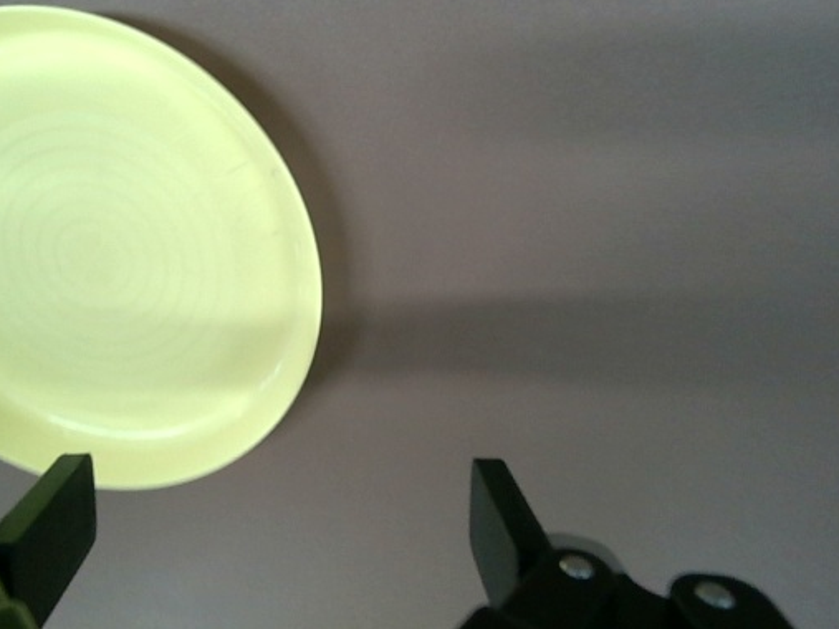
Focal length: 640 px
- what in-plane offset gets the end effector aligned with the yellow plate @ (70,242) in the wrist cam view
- Left: 8.7 centimetres / up: 5.0 centimetres.
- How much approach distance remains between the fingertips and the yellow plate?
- 8.4 centimetres.
